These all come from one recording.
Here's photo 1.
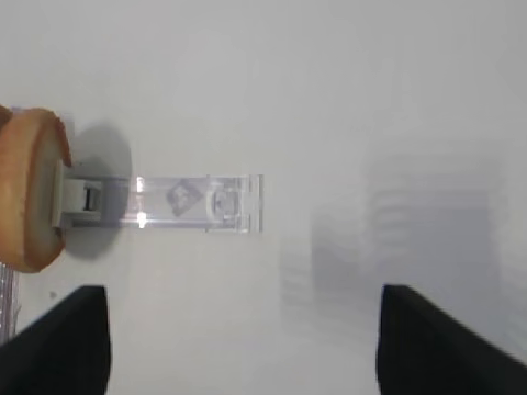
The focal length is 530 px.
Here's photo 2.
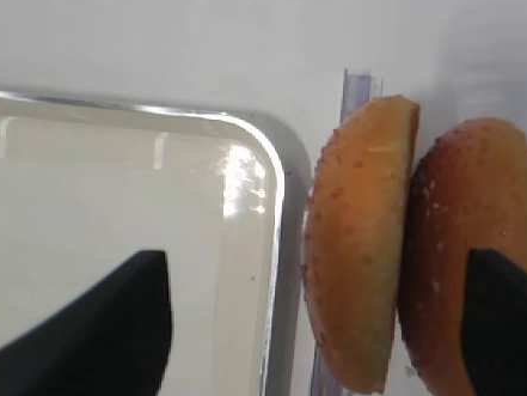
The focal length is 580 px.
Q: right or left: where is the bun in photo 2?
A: right
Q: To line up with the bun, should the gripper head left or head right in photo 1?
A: left
